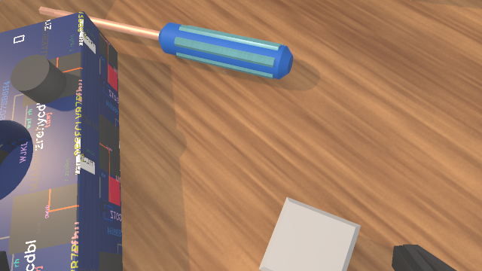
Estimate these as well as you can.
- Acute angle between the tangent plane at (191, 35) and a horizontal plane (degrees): 8
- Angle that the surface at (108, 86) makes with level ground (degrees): 90
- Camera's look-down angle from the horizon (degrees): 66
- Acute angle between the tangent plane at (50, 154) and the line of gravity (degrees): 90
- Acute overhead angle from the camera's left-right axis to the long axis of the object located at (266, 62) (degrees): 21
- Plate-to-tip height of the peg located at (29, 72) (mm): 10
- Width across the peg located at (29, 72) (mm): 14
